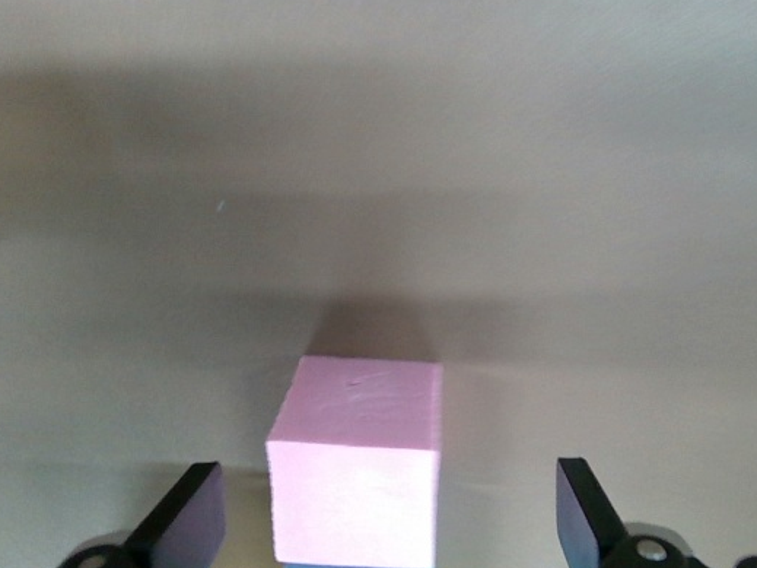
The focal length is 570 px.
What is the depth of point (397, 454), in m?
0.198
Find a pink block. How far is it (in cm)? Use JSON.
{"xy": [355, 437], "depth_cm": 20.2}
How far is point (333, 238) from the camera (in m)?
0.232
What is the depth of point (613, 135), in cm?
21.2
